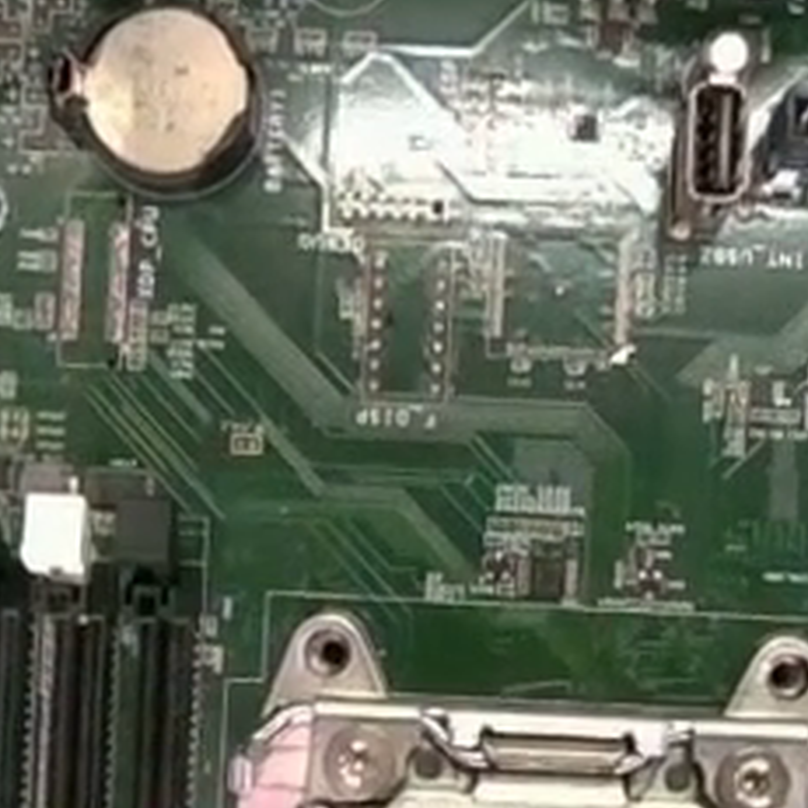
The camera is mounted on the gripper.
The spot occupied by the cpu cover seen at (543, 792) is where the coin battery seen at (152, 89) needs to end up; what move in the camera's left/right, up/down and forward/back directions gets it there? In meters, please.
0.046m right, then 0.083m down, then 0.002m back
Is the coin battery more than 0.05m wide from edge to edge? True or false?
False
